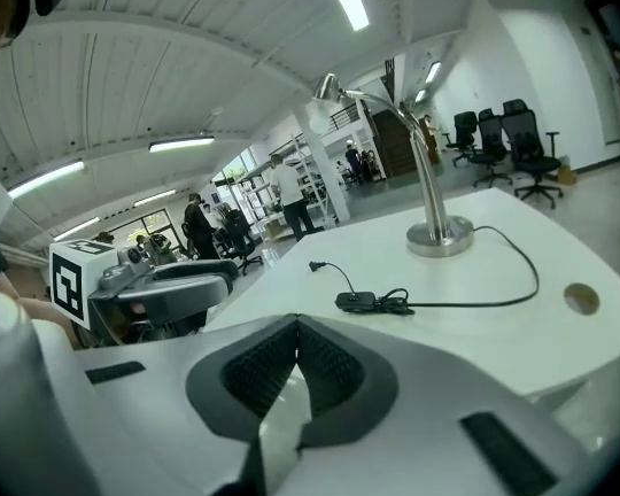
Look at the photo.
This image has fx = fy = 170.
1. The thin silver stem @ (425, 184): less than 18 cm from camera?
No
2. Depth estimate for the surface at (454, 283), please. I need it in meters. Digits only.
0.244
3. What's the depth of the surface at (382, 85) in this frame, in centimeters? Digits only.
347.7
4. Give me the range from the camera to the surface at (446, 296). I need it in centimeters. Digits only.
23.1
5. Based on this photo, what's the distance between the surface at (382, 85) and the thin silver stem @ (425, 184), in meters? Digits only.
5.638
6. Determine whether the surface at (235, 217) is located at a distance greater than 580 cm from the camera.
No
